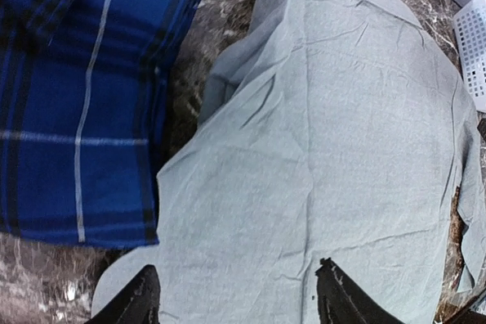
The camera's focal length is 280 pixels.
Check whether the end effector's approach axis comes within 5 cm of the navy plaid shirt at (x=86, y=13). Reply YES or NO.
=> NO
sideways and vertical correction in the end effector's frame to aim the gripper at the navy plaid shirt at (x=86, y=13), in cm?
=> Go 8 cm to the left and 9 cm up.
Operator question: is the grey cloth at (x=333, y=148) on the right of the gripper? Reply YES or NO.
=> YES
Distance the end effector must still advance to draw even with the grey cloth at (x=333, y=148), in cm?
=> 18 cm from the fingertips.
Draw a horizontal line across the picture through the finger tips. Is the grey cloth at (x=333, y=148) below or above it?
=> The grey cloth at (x=333, y=148) appears above the finger tips in the picture.
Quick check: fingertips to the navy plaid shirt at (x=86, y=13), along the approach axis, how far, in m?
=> That'd be 0.08 m.
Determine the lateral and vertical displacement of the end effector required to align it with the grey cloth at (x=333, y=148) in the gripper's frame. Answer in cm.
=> To center the grey cloth at (x=333, y=148) on the tool axis, the gripper moves 10 cm to the right and 4 cm down.
